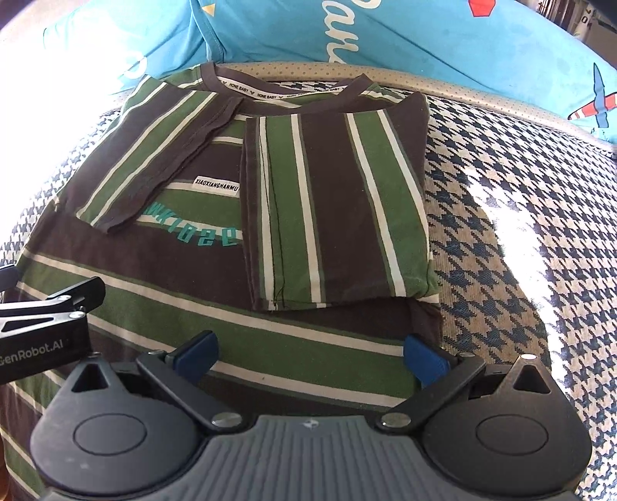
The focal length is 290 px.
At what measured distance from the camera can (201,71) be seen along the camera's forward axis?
0.805 feet

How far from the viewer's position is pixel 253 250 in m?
0.179

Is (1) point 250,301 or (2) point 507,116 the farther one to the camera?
(2) point 507,116

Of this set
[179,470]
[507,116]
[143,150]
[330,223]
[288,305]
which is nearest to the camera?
[179,470]

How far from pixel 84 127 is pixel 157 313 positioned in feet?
1.044

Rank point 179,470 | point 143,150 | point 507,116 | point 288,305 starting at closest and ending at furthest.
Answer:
point 179,470 → point 288,305 → point 143,150 → point 507,116

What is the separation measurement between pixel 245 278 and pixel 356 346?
79mm

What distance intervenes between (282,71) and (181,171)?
0.564 ft

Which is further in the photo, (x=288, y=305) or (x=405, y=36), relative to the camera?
(x=405, y=36)

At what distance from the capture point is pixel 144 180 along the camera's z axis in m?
0.202

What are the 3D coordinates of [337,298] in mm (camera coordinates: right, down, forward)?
(16, 18, 168)

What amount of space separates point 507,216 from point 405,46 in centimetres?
24.1

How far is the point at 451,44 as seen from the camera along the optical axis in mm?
246

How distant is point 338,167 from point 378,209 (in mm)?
47

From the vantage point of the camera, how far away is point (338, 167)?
205 mm

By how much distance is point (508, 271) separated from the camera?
18.1cm

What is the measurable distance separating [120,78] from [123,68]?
17mm

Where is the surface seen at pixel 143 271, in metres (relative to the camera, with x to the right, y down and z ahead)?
(-0.114, 0.002, 0.173)

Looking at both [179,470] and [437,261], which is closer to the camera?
[179,470]

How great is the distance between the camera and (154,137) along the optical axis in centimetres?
22.0

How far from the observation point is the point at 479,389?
2.90 inches

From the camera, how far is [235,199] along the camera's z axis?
0.198 meters

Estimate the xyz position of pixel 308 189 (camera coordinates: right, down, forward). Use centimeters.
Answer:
(-0.1, -5.6, 19.9)
